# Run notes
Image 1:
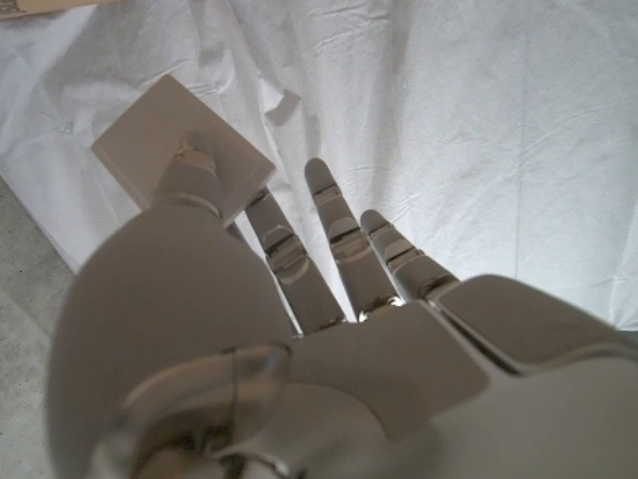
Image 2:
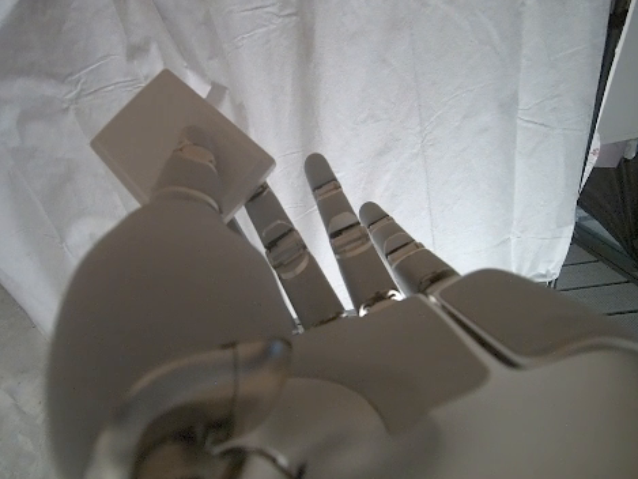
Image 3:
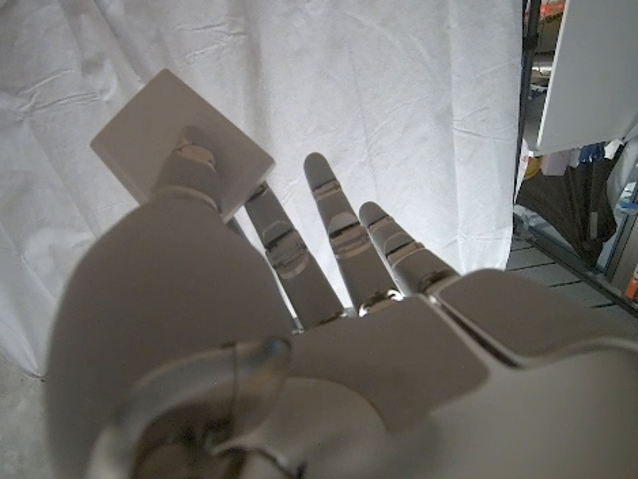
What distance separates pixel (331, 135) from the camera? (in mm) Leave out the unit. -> 734
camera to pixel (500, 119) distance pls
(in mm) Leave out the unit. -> 802
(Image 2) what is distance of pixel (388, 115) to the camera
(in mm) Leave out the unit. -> 700
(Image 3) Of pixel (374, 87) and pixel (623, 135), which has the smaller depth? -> pixel (374, 87)
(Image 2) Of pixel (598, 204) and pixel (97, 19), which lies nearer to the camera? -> pixel (97, 19)
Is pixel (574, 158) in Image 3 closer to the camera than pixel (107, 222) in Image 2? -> no
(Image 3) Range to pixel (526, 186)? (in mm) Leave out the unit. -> 2472
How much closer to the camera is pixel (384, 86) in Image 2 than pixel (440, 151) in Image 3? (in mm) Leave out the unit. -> 130
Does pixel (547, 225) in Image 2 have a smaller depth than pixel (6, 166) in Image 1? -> no
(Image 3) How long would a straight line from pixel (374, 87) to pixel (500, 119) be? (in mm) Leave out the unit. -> 322
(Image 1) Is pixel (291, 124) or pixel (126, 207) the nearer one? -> pixel (291, 124)
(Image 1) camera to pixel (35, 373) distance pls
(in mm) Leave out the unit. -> 734
